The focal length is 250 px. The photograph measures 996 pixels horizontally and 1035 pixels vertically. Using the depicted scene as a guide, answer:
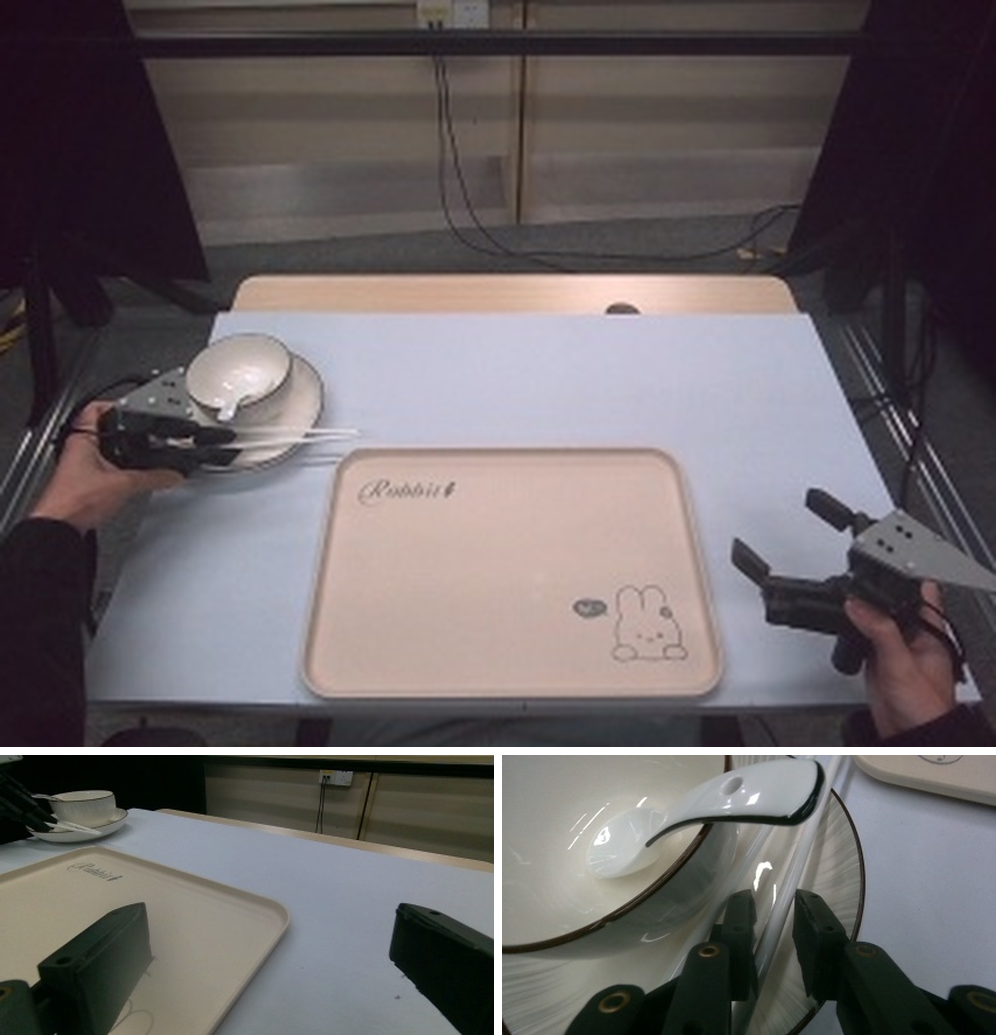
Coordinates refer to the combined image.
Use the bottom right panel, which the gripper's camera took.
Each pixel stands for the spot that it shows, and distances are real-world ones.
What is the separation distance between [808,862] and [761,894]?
3.0 centimetres

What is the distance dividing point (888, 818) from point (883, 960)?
0.381 ft

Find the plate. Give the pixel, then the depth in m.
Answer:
(842, 871), 0.122 m

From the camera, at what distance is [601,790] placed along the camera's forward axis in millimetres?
128

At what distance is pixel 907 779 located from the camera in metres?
0.148

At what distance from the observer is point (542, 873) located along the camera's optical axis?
0.117 meters

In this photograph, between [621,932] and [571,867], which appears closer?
[621,932]

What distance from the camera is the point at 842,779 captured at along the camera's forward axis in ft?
0.543

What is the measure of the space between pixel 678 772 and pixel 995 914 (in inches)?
6.49

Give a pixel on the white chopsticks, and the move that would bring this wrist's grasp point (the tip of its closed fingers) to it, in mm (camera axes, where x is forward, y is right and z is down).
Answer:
(787, 900), offset (-3, 7, -5)

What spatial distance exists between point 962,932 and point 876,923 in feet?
0.125

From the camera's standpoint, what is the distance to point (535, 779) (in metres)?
0.114

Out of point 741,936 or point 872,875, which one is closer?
point 741,936

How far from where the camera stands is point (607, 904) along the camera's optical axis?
0.417ft

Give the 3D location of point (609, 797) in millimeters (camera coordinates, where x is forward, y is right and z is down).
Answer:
(130, -72, -51)

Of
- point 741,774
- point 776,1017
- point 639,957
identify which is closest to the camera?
point 741,774

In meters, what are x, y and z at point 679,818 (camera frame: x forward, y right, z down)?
(0.072, -0.020, -0.022)

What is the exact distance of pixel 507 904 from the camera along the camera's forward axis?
101mm

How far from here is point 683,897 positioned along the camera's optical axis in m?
0.078
